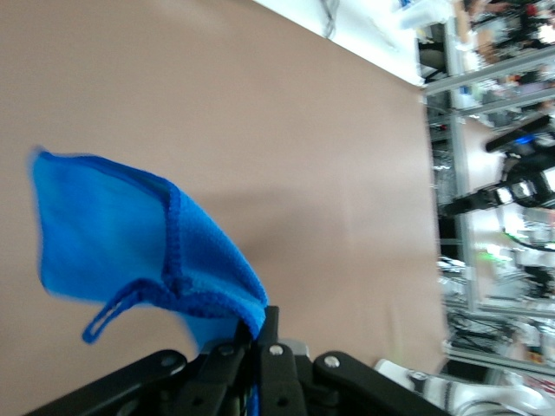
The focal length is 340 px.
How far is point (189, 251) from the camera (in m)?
0.195
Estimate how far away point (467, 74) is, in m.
1.321
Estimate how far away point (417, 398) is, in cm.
9.3
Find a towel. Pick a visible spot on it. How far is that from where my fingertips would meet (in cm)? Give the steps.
Where the fingertips would meet: at (259, 338), depth ≈ 16.4 cm
Towel: at (127, 242), depth ≈ 21.1 cm
Forward = object depth − fingertip depth = 21.1 − 16.4 = 4.7 cm
Right of the fingertips ≈ -8.6 cm
Down from the fingertips ≈ -4.3 cm
Straight-line distance = √(forward² + right² + down²) = √(4.7² + (-8.6)² + (-4.3)²) = 10.7 cm
